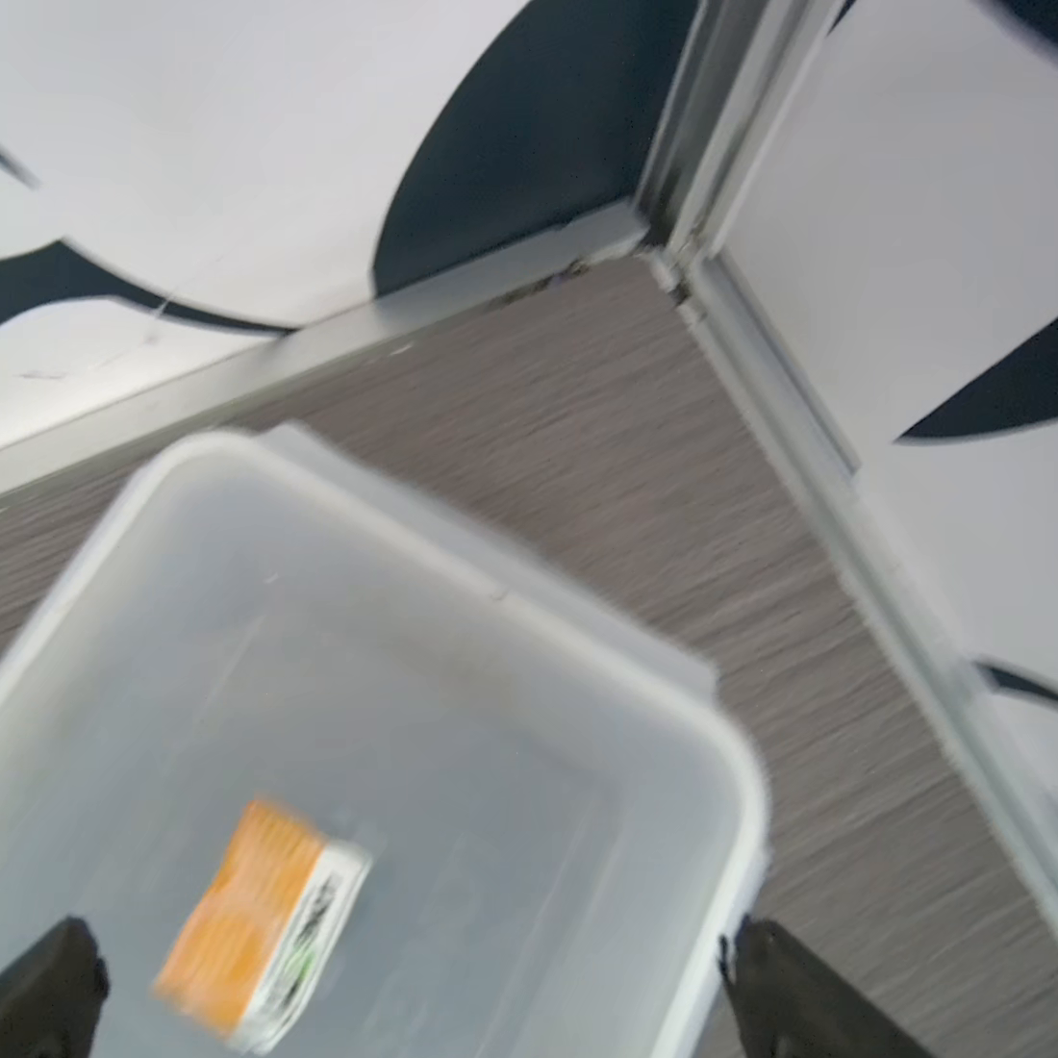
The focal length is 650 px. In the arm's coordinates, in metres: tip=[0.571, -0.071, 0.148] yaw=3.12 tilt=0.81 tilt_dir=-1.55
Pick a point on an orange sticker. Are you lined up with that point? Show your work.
Orange sticker: at (247, 913)
Where the gripper would land if it went straight down: (461, 886)
Error right in the picture ≈ -0.043 m
Error up in the picture ≈ 0.000 m
Picture right, in the arm's axes = (cos(yaw), sin(yaw)) = (cos(3.12), sin(3.12)) = (-1.000, 0.022)
Picture up, in the arm's axes = (-sin(yaw), cos(yaw)) = (-0.022, -1.000)
Move = error right · picture right + error up · picture up = -0.043 · (-1.000, 0.022) + 0.000 · (-0.022, -1.000) = (0.043, -0.001) m
New position = tip + move = (0.571, -0.071) + (0.043, -0.001) = (0.614, -0.072) m
Distance to move = √(0.043² + (-0.001)²) = 0.043 m
Lined up (within 0.02 m)? 0.043 ≥ 0.02, so no
